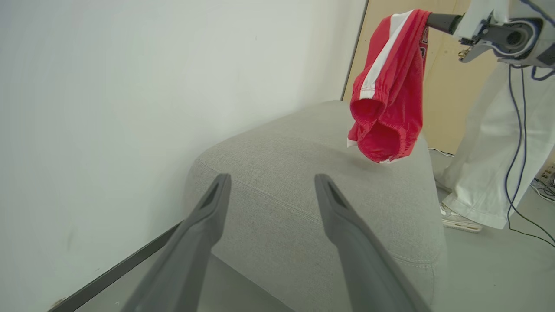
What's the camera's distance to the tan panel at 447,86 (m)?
1.488 m
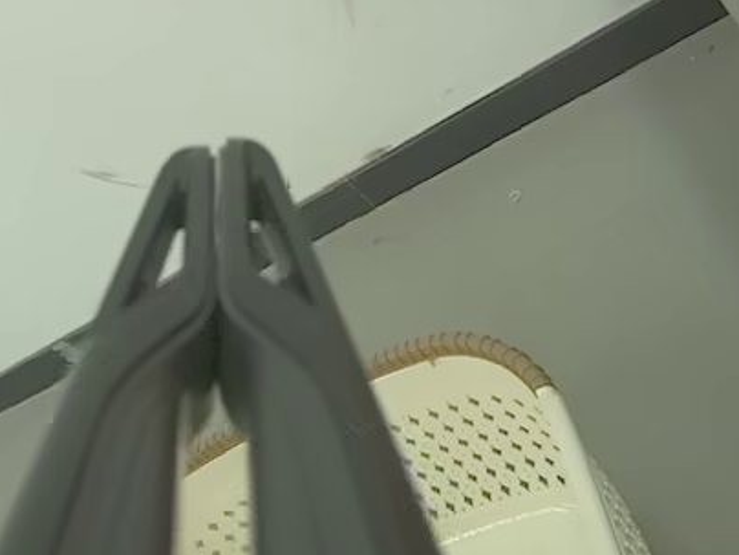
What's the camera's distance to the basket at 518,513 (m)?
0.576 m
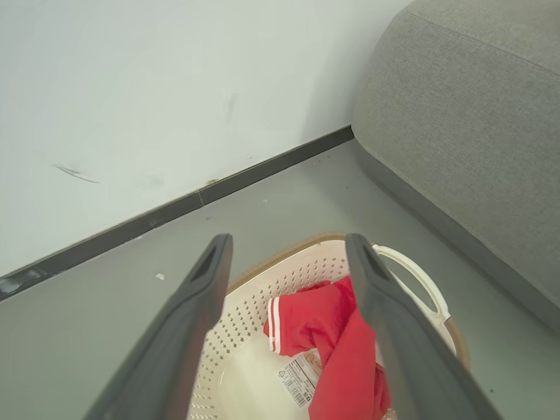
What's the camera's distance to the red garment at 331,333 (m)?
0.330 m
